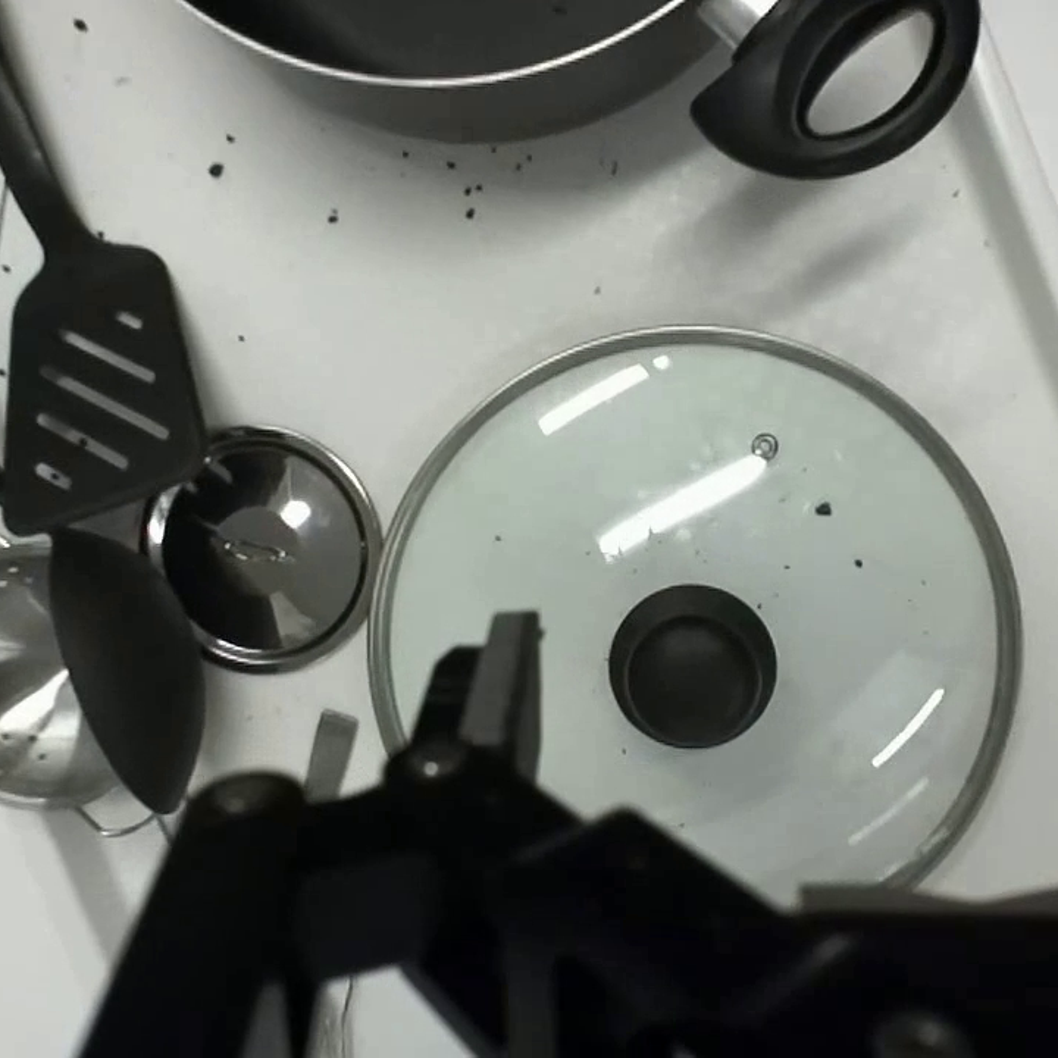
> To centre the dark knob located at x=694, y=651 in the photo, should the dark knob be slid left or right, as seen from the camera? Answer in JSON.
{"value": "left"}
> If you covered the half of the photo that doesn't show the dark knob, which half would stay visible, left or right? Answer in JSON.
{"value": "right"}
